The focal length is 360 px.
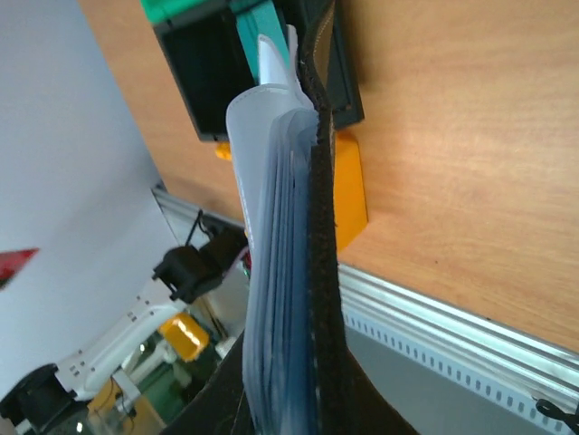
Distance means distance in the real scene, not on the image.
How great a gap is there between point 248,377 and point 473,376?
442 millimetres

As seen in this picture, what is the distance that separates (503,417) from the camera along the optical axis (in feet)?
1.360

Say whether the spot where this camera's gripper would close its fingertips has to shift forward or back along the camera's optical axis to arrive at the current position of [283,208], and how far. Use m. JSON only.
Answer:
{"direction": "back", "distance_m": 0.028}

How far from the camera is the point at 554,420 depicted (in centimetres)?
36.2

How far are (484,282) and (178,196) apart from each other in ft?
1.994

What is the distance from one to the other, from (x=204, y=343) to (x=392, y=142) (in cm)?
92.9

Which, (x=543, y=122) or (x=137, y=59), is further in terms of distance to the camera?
(x=137, y=59)

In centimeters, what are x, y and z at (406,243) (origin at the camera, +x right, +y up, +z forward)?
(12.6, -3.0, 37.4)

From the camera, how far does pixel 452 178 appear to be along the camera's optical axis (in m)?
0.297

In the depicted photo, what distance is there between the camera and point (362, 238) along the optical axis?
41.9 cm

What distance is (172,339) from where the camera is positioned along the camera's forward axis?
44.09 inches

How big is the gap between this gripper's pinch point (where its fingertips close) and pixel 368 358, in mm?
522

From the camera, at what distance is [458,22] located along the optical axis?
232 mm

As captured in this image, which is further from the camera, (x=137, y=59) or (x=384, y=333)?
(x=137, y=59)

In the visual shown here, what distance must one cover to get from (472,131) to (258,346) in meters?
0.268

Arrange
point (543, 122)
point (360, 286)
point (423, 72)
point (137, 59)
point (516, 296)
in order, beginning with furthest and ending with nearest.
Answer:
point (137, 59)
point (360, 286)
point (516, 296)
point (423, 72)
point (543, 122)

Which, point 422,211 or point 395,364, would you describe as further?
point 395,364

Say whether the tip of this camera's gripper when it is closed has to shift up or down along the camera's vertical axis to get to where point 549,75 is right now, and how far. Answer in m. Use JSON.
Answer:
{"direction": "up", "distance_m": 0.119}

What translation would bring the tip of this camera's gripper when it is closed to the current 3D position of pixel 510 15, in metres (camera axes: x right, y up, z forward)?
(0.134, 0.154, 0.117)

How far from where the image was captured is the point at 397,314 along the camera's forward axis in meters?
0.450

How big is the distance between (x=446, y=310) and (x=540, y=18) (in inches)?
11.21

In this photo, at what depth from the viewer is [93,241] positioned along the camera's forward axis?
0.781 m

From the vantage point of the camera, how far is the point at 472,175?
0.930 ft

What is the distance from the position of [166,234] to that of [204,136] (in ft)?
1.924

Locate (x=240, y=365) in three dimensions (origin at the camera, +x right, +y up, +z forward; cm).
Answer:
(-0.9, -2.8, 6.6)

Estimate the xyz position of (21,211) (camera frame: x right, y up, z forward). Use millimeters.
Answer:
(-504, 6, 668)

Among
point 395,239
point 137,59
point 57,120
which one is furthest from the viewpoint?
point 57,120
